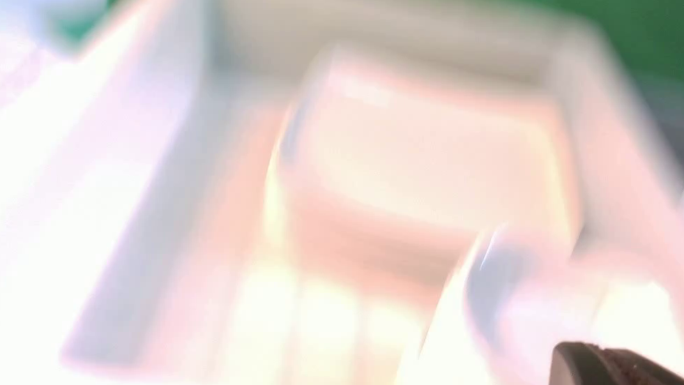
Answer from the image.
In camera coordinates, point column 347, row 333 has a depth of 44.1 centimeters.
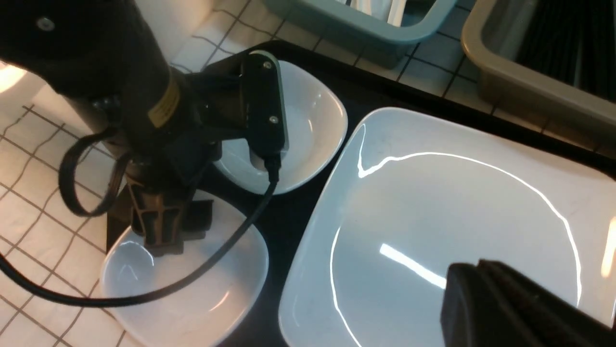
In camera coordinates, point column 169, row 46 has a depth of 46.9 centimeters.
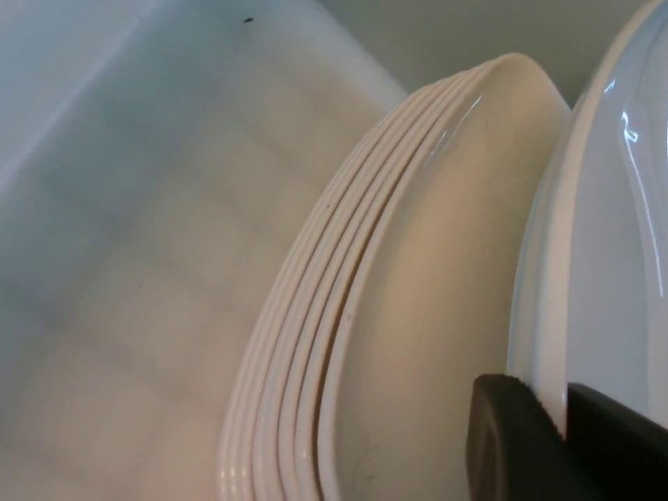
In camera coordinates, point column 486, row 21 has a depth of 29.7 centimeters.
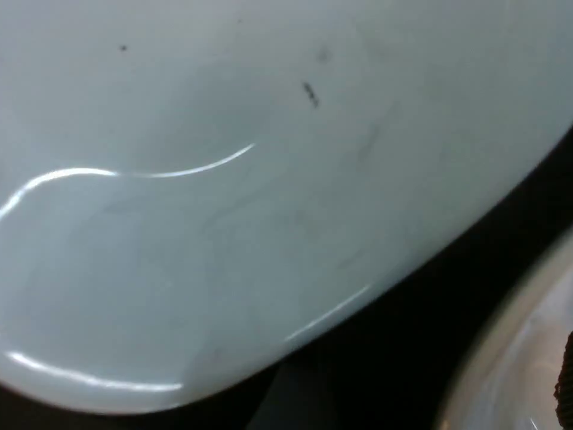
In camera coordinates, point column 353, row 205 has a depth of 10.5 centimeters.
